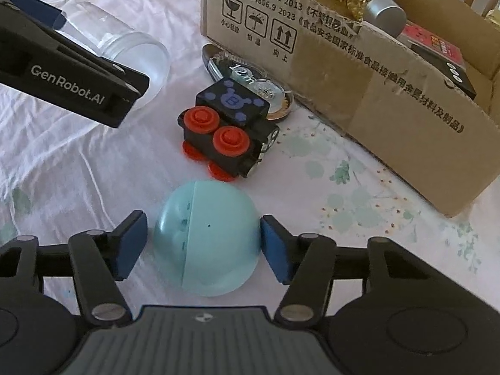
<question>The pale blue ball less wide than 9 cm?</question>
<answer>yes</answer>
